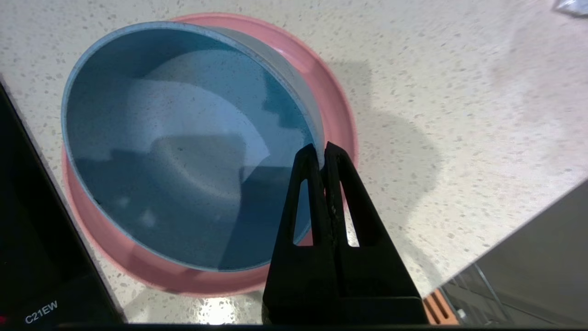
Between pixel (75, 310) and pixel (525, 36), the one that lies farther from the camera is pixel (525, 36).
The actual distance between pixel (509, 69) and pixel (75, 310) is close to 41.4 cm.
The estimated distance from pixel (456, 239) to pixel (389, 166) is 8.2 cm.
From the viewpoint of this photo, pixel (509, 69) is 28.2 cm away.
